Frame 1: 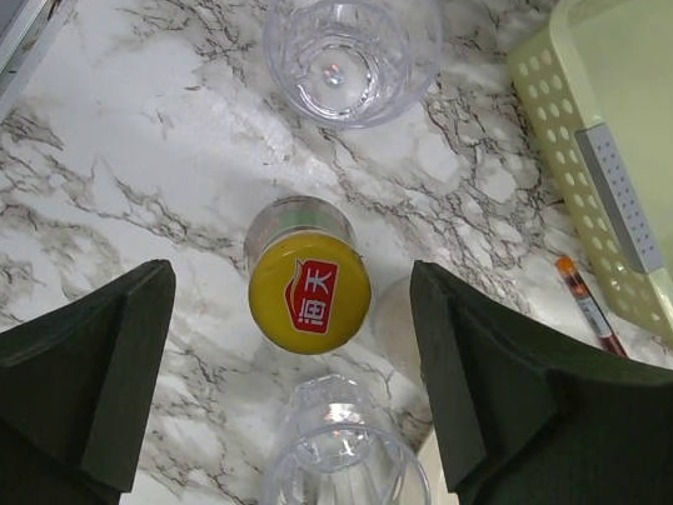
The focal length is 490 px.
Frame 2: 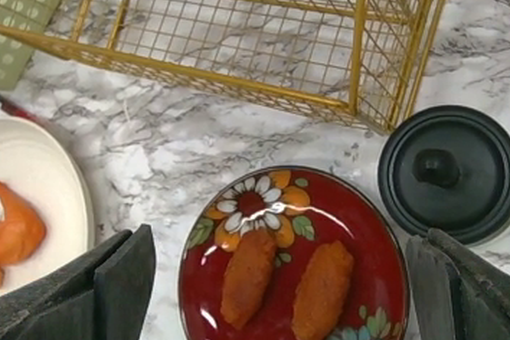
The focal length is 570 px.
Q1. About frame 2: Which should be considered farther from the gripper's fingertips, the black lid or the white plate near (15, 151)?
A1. the white plate

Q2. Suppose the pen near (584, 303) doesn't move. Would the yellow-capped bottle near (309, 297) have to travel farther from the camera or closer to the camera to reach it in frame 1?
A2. farther

